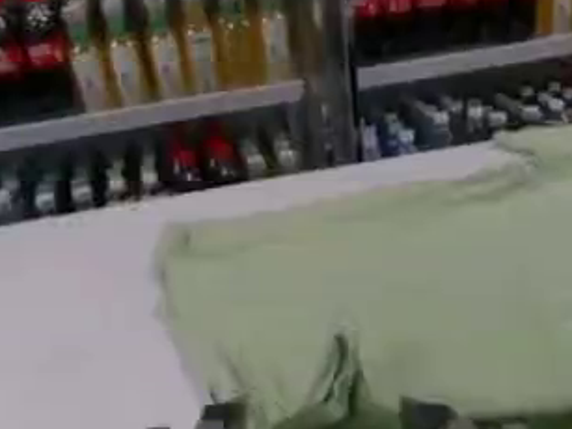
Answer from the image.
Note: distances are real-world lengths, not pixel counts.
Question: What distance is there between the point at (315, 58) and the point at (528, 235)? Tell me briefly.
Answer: Roughly 83.5 centimeters in a straight line.

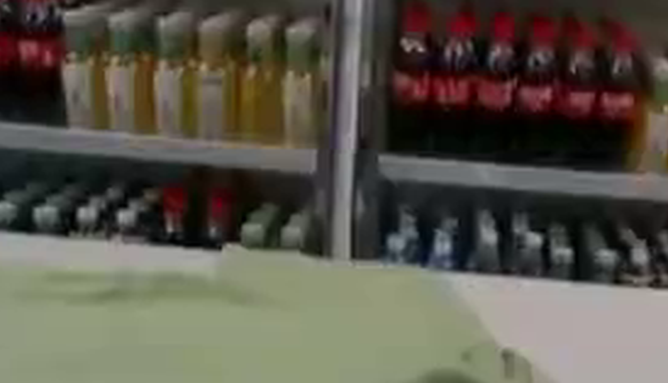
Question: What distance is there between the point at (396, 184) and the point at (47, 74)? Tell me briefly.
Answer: Roughly 62.6 centimeters in a straight line.

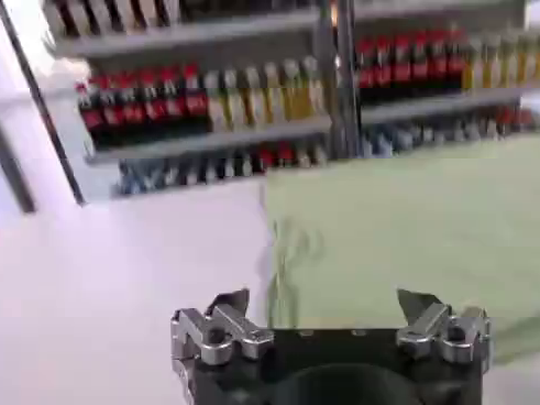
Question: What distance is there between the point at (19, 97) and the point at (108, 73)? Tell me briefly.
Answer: Roughly 64.5 centimeters in a straight line.

